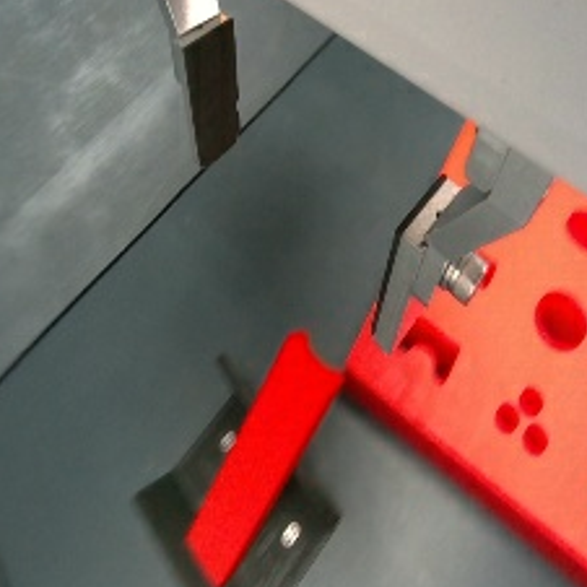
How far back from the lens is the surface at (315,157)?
44.1 cm
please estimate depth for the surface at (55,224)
38.1 cm
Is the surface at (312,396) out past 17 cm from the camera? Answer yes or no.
Yes
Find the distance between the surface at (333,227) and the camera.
41.1 cm
